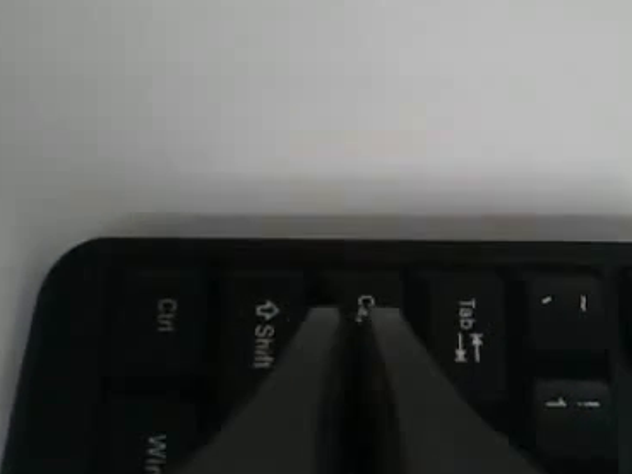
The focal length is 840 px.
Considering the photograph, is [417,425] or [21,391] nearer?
[417,425]

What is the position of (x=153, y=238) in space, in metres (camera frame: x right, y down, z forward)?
(-0.032, 0.000, 0.170)

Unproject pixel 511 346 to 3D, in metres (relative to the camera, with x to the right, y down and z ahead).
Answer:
(0.037, 0.021, 0.161)

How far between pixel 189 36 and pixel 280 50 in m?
0.022

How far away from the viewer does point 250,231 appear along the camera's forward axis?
0.187 m

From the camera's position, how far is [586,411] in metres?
0.158

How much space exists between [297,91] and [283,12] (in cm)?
2.1

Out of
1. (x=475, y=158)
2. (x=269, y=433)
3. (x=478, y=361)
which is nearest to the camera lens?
(x=269, y=433)

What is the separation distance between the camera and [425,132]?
0.632 ft

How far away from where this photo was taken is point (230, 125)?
192 mm

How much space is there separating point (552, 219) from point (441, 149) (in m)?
0.029

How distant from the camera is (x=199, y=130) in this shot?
19.2 centimetres

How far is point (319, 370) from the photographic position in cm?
9.6

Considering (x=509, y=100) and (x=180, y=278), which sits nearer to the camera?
(x=180, y=278)

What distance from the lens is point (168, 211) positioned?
18.7cm

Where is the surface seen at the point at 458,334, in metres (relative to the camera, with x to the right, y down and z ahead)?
(0.027, 0.018, 0.161)

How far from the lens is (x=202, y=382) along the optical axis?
16.0 cm

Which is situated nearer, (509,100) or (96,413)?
(96,413)

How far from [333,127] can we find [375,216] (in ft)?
0.076

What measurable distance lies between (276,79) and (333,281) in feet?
0.184

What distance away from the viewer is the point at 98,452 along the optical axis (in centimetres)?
15.8

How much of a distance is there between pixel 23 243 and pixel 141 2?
62 mm

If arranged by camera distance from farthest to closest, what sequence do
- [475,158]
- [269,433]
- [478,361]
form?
1. [475,158]
2. [478,361]
3. [269,433]
